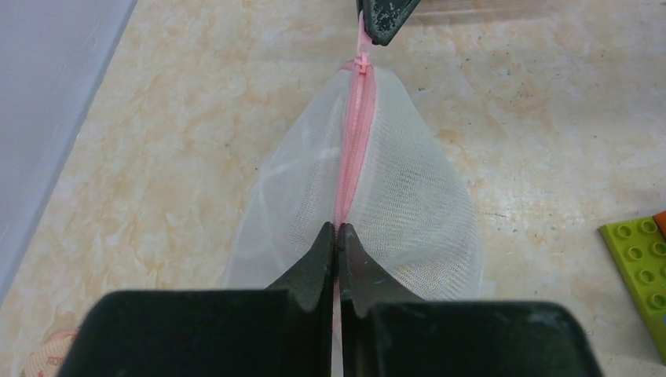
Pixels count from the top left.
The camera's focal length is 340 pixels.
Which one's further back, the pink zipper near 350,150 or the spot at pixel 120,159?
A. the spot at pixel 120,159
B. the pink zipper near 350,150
A
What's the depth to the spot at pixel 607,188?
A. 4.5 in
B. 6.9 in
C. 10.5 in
C
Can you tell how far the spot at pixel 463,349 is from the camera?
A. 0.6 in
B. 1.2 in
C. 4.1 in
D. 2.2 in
B
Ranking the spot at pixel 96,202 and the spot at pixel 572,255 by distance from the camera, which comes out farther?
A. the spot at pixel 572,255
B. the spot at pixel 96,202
B
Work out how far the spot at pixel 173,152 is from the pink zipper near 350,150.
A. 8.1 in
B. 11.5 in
B
